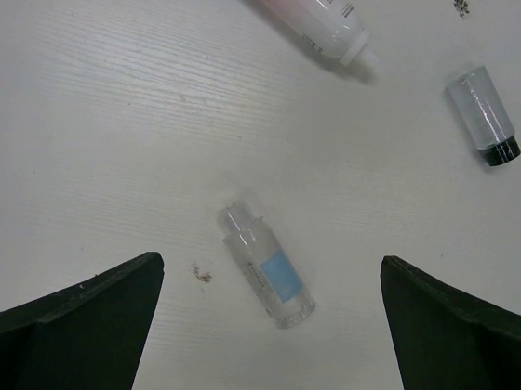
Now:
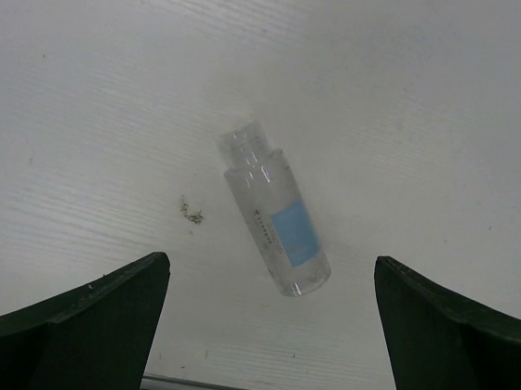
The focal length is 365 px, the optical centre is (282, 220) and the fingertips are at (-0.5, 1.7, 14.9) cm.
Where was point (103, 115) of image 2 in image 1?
[132, 210]
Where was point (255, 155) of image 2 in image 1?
[243, 222]
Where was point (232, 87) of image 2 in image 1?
[222, 178]
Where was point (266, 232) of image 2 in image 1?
[259, 278]
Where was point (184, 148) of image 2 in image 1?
[192, 225]
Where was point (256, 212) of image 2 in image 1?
[249, 263]
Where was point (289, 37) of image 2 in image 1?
[259, 139]
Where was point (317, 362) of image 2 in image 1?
out of view
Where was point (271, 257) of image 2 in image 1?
[265, 298]
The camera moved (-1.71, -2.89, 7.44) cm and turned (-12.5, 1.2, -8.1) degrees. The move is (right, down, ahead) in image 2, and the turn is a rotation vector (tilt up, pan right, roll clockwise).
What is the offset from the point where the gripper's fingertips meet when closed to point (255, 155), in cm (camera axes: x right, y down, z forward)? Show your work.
Same point in image 1: (243, 222)
Lens distortion: small
With the camera's turn undone = (243, 222) rotated by (12.5, -1.2, 8.1) degrees = (240, 135)
Shift in y = 135 - 155 = -20 px
Pixels from centre = 135 - 220 = -85 px
Depth = (focal length * move down - pixels from centre * move ahead) / shift = (365 * (-2.89) - (-85) * 7.44) / (-20) = (-1054.85 - (-632.4)) / (-20) = -422.45 / (-20) = 21.1 cm
Right of the camera = (x - centre x) * depth / focal length = (255 - 282) * 21.1 / 365 = -1.6 cm
Down from the camera = (y - centre y) * depth / focal length = (155 - 220) * 21.1 / 365 = -3.8 cm
Offset = (right, down, depth) - fingertips = (-1.6, -3.8, 21.1) - (-0.5, 1.7, 14.9) = (-1.1, -5.5, 6.2) cm
Between the fingers? no
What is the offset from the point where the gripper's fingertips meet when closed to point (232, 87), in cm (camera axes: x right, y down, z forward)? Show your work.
Same point in image 1: (222, 178)
Lens distortion: small
With the camera's turn undone = (222, 178) rotated by (12.5, -1.2, 8.1) degrees = (223, 85)
Shift in x = 223 - 232 = -9 px, too small to triangulate
Depth by eye ~ 23.0 cm
Right of the camera = (x - centre x) * depth / focal length = (232 - 282) * 23.0 / 365 = -3.2 cm
Down from the camera = (y - centre y) * depth / focal length = (87 - 220) * 23.0 / 365 = -8.4 cm
Offset = (right, down, depth) - fingertips = (-3.2, -8.4, 23.0) - (-0.5, 1.7, 14.9) = (-2.7, -10.1, 8.1) cm
Between the fingers? no
